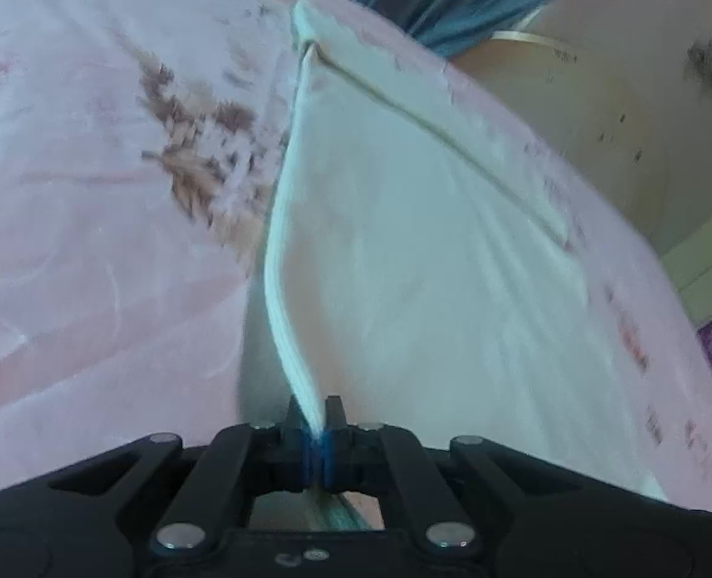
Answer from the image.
Q1. Find the pink flowered bed. Give the pixel, then the depth in centimetres.
A1. [22, 188], 12.8 centimeters

Q2. Tell me the distance from the viewpoint to point [356, 43].
A2. Around 48.5 centimeters.

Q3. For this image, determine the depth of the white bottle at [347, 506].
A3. I can't see the white bottle here.

Q4. Any cream cloth in view? True or false?
A4. True.

